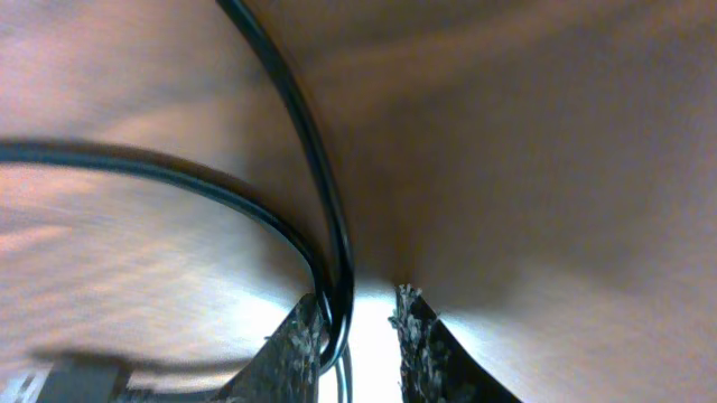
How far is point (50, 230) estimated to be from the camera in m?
0.095

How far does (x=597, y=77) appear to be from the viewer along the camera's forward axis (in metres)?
0.075

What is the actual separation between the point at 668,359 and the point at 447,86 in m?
0.093

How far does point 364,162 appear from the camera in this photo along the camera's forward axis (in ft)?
0.276

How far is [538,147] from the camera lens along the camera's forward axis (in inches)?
3.17

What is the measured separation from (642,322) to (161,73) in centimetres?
13.2

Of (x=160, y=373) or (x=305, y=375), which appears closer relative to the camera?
(x=305, y=375)

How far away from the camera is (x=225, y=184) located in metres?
0.088

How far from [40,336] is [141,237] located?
0.050 metres

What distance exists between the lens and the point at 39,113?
3.37 inches

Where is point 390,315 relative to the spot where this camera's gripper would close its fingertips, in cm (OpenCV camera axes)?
(1.0, -0.4, 0.2)

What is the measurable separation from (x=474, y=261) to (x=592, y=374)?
1.91 inches

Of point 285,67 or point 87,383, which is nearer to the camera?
point 285,67

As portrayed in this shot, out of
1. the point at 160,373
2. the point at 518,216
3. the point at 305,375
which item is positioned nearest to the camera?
the point at 305,375

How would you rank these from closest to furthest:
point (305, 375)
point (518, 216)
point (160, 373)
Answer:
point (305, 375), point (518, 216), point (160, 373)

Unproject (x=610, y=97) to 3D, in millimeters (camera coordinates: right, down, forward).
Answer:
(54, -22, 76)

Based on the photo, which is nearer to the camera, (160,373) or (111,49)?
(111,49)

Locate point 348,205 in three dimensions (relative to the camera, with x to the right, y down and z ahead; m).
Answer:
(-0.001, 0.001, 0.088)

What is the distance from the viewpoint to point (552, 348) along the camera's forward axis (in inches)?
3.80

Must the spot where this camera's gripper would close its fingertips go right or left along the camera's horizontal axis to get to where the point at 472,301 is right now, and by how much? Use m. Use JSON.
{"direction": "right", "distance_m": 0.030}

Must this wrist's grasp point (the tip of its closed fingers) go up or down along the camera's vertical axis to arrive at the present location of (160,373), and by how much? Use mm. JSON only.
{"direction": "down", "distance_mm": 17}

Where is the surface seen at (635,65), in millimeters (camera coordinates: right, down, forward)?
(58, -28, 74)

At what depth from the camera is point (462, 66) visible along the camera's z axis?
76 millimetres

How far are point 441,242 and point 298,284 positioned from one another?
0.039 metres

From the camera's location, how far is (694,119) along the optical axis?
0.077 m

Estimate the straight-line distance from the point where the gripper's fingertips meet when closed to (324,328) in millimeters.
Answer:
8
